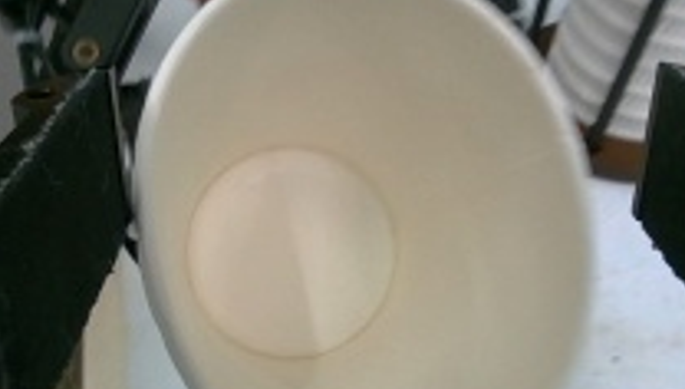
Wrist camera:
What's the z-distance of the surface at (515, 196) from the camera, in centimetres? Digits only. 11.7
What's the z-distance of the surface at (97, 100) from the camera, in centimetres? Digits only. 9.8
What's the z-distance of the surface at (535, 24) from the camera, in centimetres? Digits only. 35.0
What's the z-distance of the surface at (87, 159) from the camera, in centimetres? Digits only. 9.5
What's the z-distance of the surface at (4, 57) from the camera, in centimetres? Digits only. 129.6
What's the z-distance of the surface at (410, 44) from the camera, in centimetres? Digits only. 12.3
